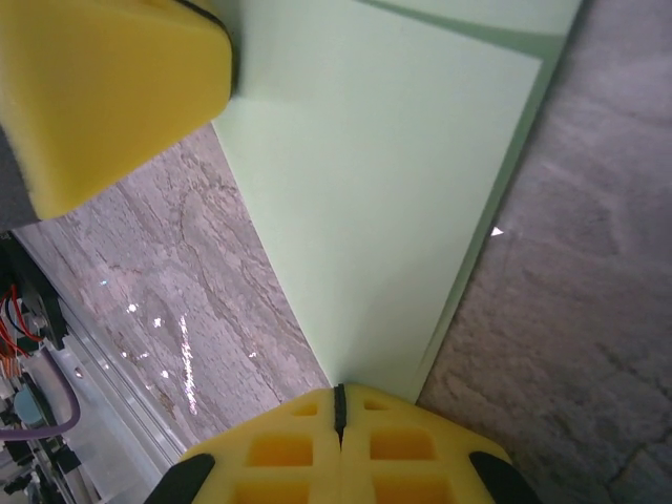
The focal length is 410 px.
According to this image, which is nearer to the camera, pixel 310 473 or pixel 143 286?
pixel 310 473

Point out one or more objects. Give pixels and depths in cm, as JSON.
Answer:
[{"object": "paper", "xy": [389, 189], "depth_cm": 6.6}]

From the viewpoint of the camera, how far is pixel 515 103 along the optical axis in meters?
0.049

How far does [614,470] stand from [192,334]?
12.7 centimetres

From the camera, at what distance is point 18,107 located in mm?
53

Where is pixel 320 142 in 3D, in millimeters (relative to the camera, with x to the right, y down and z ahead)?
(-3, -19, 72)

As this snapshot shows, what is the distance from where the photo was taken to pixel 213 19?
0.072 metres

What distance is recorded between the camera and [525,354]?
0.061 metres

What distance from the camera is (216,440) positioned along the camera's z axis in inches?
2.65

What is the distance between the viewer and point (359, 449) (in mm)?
64

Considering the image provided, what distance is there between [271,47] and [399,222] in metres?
0.038

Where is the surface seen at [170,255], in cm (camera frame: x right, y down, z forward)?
(-5.5, 0.1, 13.4)

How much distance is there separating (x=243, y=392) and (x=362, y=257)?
0.271 ft

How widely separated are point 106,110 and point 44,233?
24.3 centimetres

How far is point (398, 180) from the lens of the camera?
6.4 cm

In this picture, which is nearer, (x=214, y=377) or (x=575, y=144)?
(x=575, y=144)

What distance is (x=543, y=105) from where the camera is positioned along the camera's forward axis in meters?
0.047

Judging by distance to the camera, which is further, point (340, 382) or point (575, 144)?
point (340, 382)
